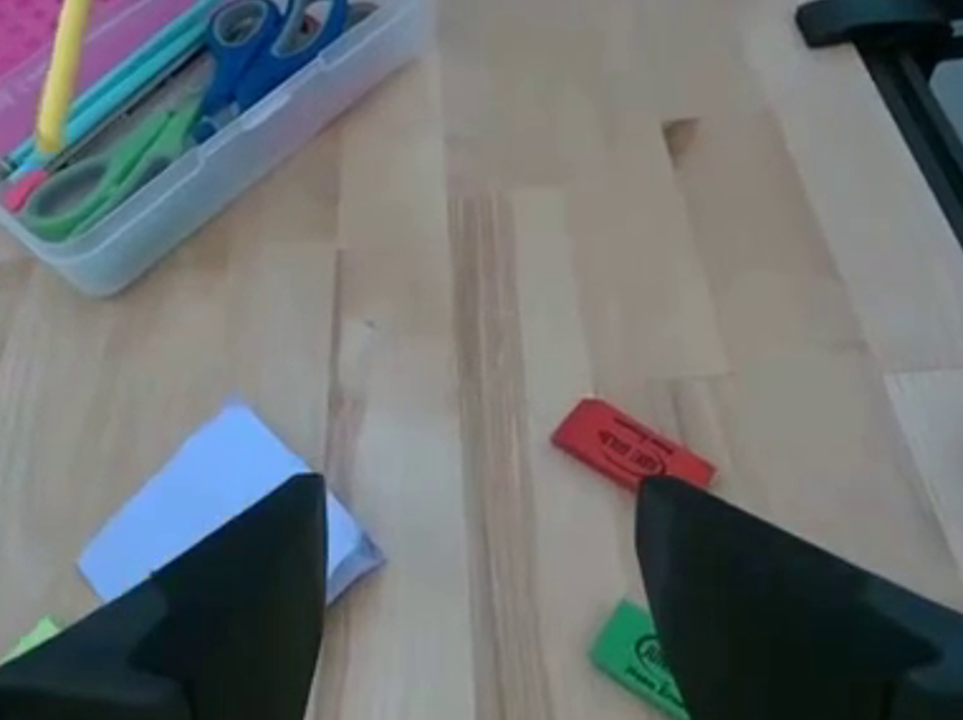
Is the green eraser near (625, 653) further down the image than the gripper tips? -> yes
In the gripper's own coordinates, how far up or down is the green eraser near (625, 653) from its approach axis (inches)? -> down 3.8
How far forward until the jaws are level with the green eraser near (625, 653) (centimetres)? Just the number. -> 9.0
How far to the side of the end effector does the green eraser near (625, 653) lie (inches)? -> right 1.9
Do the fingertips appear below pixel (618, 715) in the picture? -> no
